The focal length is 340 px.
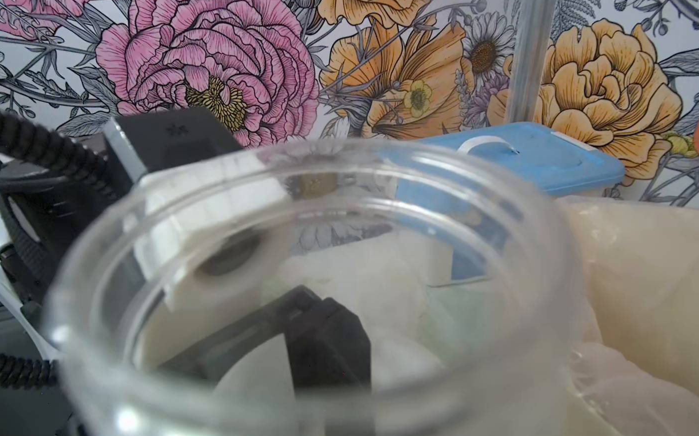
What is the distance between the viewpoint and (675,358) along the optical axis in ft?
1.00

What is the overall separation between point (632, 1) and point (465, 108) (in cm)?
26.6

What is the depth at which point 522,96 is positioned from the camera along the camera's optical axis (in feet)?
2.27

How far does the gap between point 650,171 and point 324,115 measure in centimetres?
51.7

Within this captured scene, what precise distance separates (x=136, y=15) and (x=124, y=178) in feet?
1.73

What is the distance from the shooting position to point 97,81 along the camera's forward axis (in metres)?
0.49

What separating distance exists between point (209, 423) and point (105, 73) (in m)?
0.58

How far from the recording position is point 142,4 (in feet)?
1.54

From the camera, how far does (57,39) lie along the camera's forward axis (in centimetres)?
45.9

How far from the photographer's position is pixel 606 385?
157 millimetres

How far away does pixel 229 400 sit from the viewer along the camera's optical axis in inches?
3.61

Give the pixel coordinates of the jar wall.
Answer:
(331,430)

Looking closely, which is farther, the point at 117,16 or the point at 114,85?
the point at 114,85

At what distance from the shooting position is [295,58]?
1.830 ft

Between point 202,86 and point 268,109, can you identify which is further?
point 268,109

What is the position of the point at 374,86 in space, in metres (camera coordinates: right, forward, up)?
(0.045, 0.616, 0.223)

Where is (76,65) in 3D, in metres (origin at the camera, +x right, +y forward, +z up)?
(-0.404, 0.477, 0.211)

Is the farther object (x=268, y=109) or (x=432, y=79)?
(x=432, y=79)
